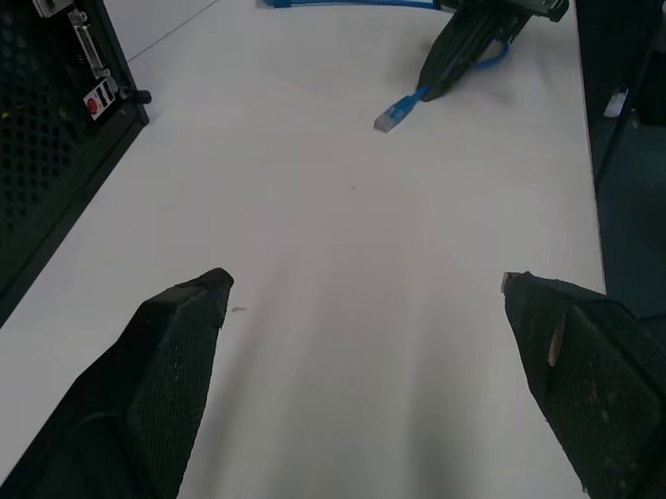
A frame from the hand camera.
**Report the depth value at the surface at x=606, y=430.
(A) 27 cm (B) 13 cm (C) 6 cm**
(C) 6 cm

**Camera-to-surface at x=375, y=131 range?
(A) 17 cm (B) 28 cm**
(B) 28 cm

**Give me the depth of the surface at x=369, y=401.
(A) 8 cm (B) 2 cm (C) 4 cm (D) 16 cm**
(D) 16 cm

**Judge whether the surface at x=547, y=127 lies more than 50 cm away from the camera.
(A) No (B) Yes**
(A) No

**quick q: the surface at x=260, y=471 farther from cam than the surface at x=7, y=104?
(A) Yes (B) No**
(B) No

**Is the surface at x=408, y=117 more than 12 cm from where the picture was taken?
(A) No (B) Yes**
(B) Yes

